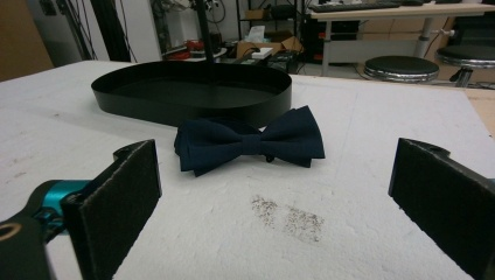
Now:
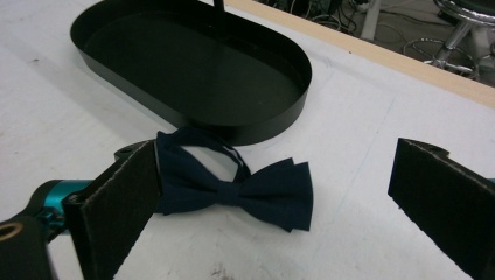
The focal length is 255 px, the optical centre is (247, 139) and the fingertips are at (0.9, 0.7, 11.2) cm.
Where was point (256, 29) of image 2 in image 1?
[241, 68]
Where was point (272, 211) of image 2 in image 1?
[291, 146]
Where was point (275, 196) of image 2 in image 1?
[290, 136]
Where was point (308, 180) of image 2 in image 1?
[312, 117]
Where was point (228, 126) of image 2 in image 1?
[238, 107]
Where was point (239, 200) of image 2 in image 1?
[262, 143]
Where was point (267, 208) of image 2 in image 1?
[286, 145]
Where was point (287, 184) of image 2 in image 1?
[297, 124]
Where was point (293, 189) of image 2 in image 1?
[303, 127]
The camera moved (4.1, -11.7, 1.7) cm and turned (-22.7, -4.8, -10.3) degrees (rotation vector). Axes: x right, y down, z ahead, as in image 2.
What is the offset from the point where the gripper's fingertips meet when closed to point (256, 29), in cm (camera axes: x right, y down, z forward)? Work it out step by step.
In image 1: (241, 68)
Lens distortion: small
With the camera's turn undone = (241, 68) rotated by (22.7, 4.8, 10.3) degrees = (290, -60)
Disparity in y = -60 - 29 = -89 px
Pixels from centre = -60 - 139 = -199 px
Depth = (focal length * move down - pixels from centre * move ahead) / disparity = (255 * (-11.7) - (-199) * 1.7) / (-89) = (-2983.5 - (-338.3)) / (-89) = -2645.2 / (-89) = 29.7 cm
Right of the camera = (x - centre x) * depth / focal length = (256 - 247) * 29.7 / 255 = 1.0 cm
Down from the camera = (y - centre y) * depth / focal length = (29 - 139) * 29.7 / 255 = -12.8 cm
From the fingertips = (right, down, depth) - fingertips = (1.0, -12.8, 29.7) - (0.9, 0.7, 11.2) = (0.1, -13.5, 18.5) cm
If I closed now, would that point be between the fingertips? no
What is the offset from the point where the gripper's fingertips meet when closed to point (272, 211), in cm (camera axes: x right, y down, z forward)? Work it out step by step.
In image 1: (291, 146)
Lens distortion: small
With the camera's turn undone = (291, 146) rotated by (22.7, 4.8, 10.3) degrees = (325, 51)
Disparity in y = 51 - 211 = -160 px
Pixels from centre = 51 - 139 = -88 px
Depth = (focal length * move down - pixels from centre * move ahead) / disparity = (255 * (-11.7) - (-88) * 1.7) / (-160) = (-2983.5 - (-149.6)) / (-160) = -2833.9 / (-160) = 17.7 cm
Right of the camera = (x - centre x) * depth / focal length = (272 - 247) * 17.7 / 255 = 1.7 cm
Down from the camera = (y - centre y) * depth / focal length = (211 - 139) * 17.7 / 255 = 5.0 cm
From the fingertips = (right, down, depth) - fingertips = (1.7, 5.0, 17.7) - (0.9, 0.7, 11.2) = (0.8, 4.3, 6.5) cm
If I closed now, would that point be between the fingertips? no
